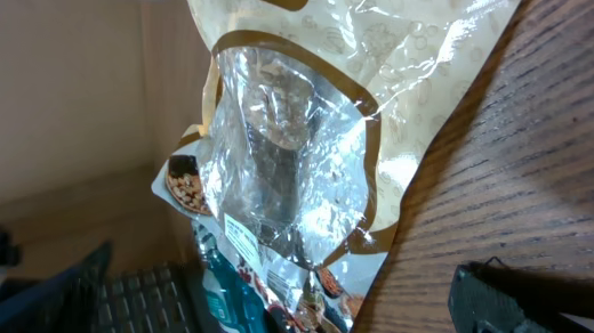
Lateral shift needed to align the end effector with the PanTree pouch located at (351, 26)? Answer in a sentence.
Centering the tool tip on the PanTree pouch located at (351, 26) calls for a sideways translation of 1.9 centimeters to the right.
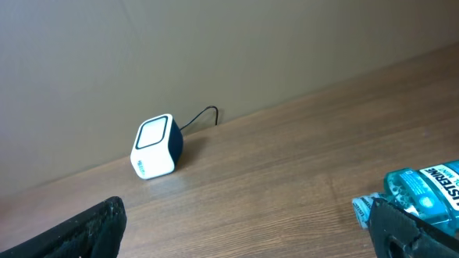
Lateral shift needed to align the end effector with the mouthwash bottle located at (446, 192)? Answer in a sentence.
Centering the tool tip on the mouthwash bottle located at (446, 192) calls for a sideways translation of 18.3 centimeters to the right.
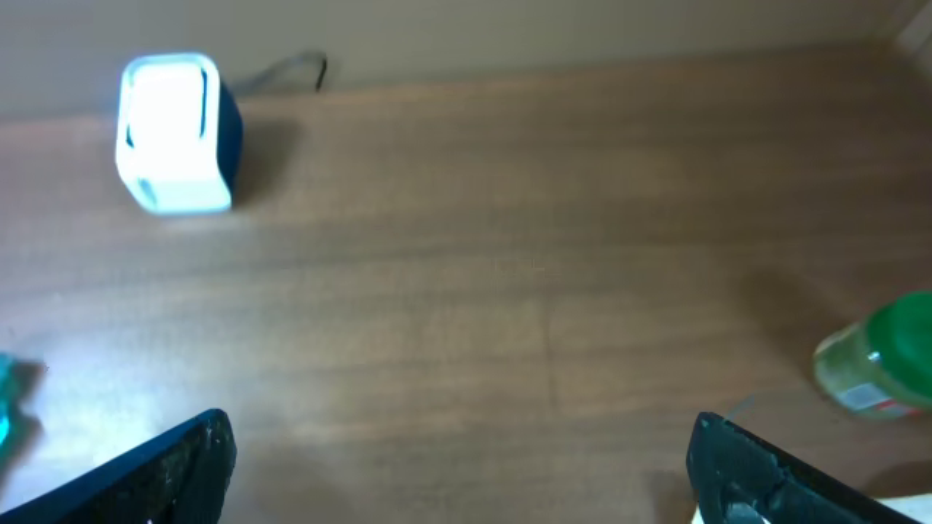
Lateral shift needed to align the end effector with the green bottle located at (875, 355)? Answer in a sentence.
Centering the tool tip on the green bottle located at (875, 355) calls for a sideways translation of 26.9 centimeters to the right.
